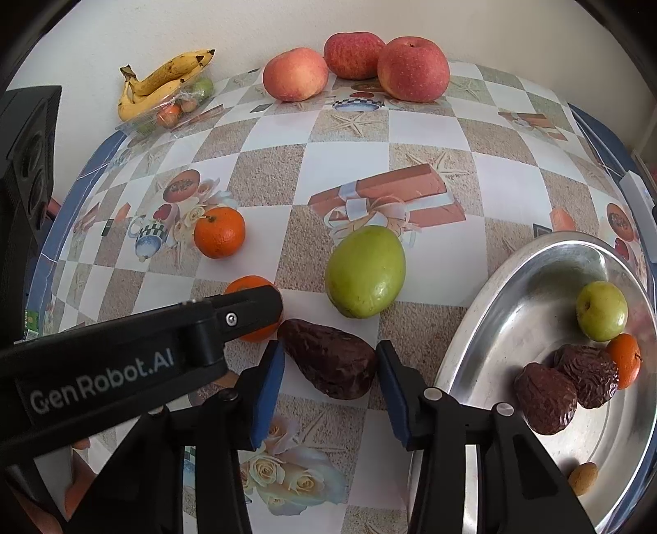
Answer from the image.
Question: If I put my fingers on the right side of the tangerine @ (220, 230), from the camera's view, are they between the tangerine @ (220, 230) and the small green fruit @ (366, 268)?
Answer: yes

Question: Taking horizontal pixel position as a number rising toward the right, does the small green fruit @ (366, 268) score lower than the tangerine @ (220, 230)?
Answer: no

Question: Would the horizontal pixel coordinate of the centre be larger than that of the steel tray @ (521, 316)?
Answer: no

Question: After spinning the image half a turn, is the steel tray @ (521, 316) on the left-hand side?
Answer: yes

